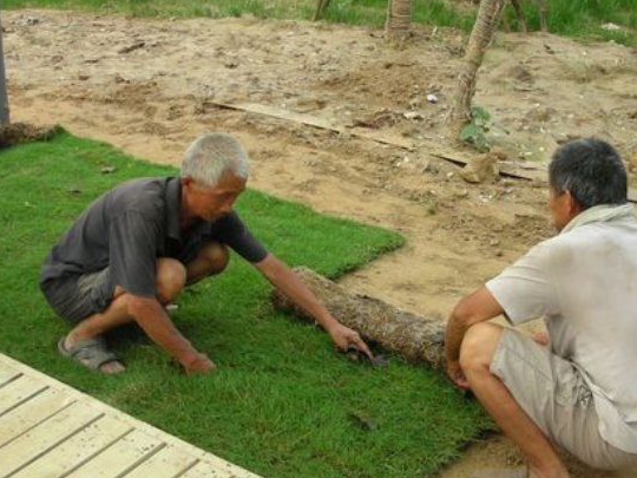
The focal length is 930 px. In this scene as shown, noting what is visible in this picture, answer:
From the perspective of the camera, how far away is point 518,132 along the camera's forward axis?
7693mm

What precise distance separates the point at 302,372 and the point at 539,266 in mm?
1303

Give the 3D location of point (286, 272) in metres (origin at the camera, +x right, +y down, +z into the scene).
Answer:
(-0.14, 0.15, 4.11)

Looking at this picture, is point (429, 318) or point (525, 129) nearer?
point (429, 318)

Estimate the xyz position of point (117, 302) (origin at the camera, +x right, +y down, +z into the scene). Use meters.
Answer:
(-0.85, 0.27, 3.89)

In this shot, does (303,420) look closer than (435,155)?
Yes

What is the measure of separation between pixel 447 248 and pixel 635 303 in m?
2.64

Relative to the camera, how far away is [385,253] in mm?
5500

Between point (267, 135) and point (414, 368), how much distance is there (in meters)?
3.74

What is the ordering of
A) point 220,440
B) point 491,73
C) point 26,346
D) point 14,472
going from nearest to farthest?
point 14,472 → point 220,440 → point 26,346 → point 491,73

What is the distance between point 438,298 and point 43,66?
6002 mm

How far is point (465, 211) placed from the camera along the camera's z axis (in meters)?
6.25

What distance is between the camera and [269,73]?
9.06 metres

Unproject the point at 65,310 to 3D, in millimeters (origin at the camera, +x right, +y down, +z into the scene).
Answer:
(-1130, 321, 4092)

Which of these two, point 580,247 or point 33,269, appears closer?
point 580,247

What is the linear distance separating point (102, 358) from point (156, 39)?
6839mm

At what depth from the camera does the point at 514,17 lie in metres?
10.8

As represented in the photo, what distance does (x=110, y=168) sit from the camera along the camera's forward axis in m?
6.56

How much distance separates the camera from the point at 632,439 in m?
3.13

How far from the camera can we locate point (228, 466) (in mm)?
2946

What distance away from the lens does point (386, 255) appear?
5488 mm

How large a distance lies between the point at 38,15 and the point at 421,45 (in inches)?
193

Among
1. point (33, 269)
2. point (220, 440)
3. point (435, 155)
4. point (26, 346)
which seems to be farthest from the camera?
point (435, 155)
